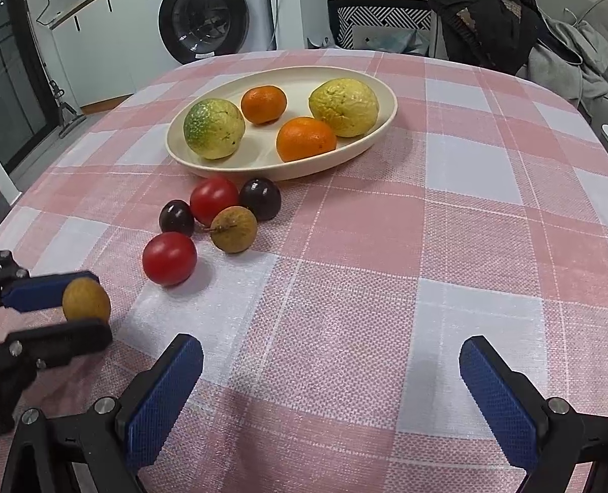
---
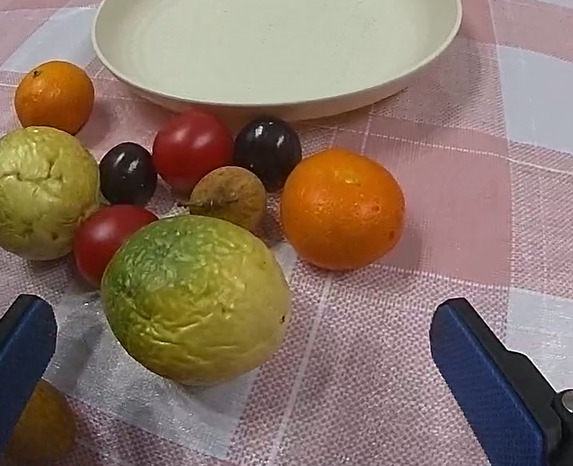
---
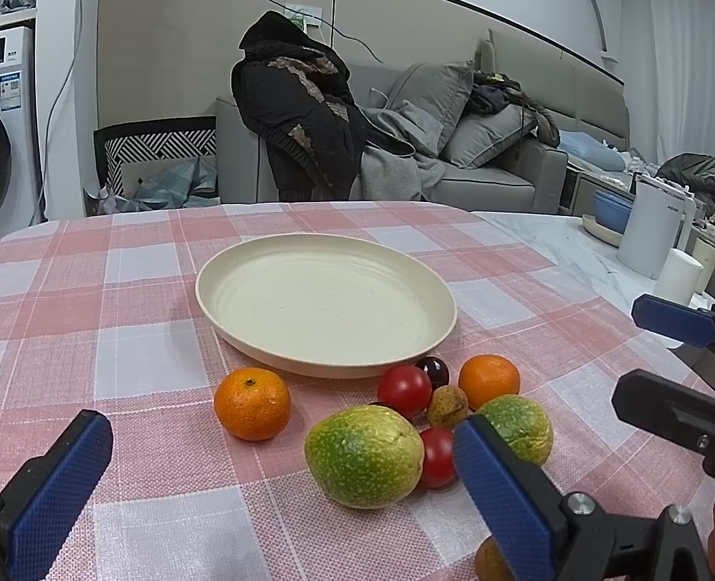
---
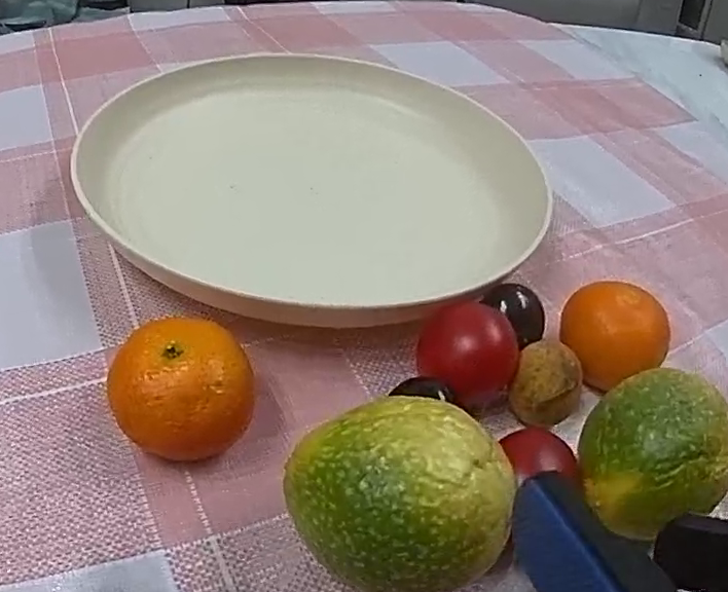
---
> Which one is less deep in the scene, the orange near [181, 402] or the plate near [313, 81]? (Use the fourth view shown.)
The orange.
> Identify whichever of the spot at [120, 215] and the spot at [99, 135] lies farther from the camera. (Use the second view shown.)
The spot at [99, 135].
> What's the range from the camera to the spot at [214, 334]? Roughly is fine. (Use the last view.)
16 centimeters.
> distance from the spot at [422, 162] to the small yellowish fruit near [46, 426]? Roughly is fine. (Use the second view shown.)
16 centimeters.
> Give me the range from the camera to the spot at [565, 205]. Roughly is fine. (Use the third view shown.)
167 centimeters.
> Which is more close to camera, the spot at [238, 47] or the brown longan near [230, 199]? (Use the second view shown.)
The brown longan near [230, 199].
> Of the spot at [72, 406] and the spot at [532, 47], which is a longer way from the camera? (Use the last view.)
The spot at [532, 47].
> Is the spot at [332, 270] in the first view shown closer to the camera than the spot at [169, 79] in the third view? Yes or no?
Yes.
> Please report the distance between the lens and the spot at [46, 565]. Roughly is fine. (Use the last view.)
13 centimeters.
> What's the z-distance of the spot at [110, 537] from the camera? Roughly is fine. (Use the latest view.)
14 centimeters.
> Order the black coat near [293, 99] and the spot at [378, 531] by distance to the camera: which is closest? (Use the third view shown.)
The spot at [378, 531].
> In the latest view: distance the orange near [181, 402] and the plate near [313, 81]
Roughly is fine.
22 centimeters.
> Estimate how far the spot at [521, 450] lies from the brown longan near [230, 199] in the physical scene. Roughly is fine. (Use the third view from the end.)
11 centimeters.
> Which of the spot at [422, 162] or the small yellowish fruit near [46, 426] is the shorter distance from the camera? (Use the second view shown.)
The small yellowish fruit near [46, 426].
